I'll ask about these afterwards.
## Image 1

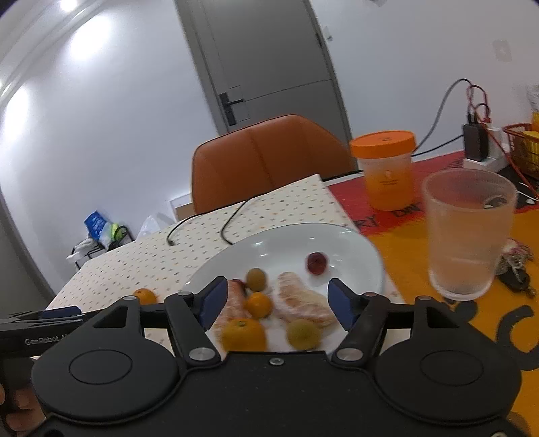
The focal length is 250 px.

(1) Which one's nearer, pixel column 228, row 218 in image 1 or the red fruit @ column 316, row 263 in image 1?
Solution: Out of pixel column 228, row 218 in image 1 and the red fruit @ column 316, row 263 in image 1, closest to the camera is the red fruit @ column 316, row 263 in image 1.
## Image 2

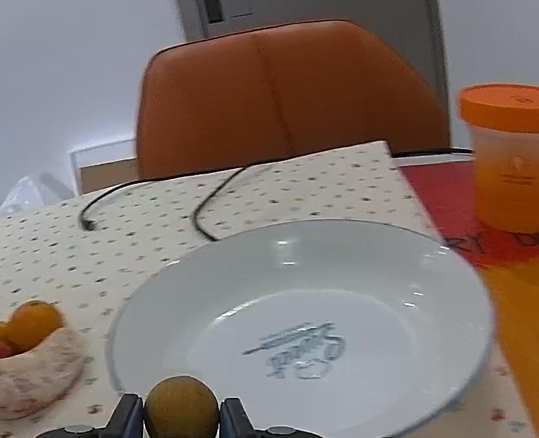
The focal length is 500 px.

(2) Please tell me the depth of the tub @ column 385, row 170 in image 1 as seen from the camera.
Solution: Judging by eye, the tub @ column 385, row 170 in image 1 is 32.4 cm from the camera.
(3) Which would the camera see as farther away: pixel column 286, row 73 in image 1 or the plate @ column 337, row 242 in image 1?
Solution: Comparing pixel column 286, row 73 in image 1 with the plate @ column 337, row 242 in image 1, the object at greater depth is pixel column 286, row 73 in image 1.
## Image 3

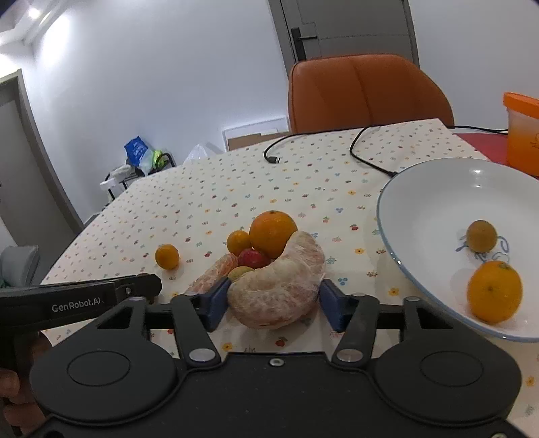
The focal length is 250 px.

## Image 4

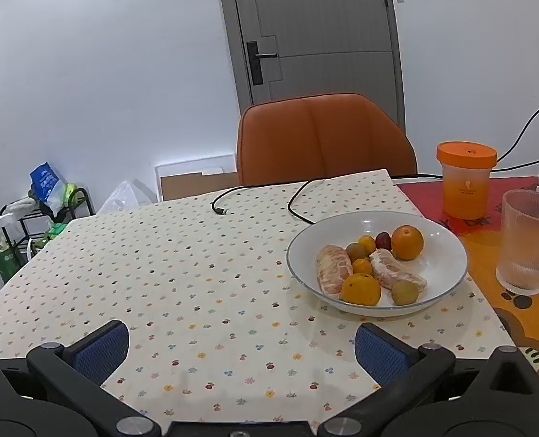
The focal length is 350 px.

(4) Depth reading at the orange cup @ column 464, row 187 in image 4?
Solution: The distance between the lens and the orange cup @ column 464, row 187 in image 4 is 48.5 cm.
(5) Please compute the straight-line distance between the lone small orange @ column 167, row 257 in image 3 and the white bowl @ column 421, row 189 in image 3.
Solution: The real-world distance between the lone small orange @ column 167, row 257 in image 3 and the white bowl @ column 421, row 189 in image 3 is approximately 24.9 cm.
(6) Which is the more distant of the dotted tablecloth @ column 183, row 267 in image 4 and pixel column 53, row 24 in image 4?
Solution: Depth comparison of the dotted tablecloth @ column 183, row 267 in image 4 and pixel column 53, row 24 in image 4: the farther is pixel column 53, row 24 in image 4.
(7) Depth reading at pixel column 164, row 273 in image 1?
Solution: Pixel column 164, row 273 in image 1 has a depth from the camera of 37.9 cm.
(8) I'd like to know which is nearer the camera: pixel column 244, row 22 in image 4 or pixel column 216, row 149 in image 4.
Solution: Comparing pixel column 244, row 22 in image 4 and pixel column 216, row 149 in image 4, the smaller distance from the camera belongs to pixel column 244, row 22 in image 4.
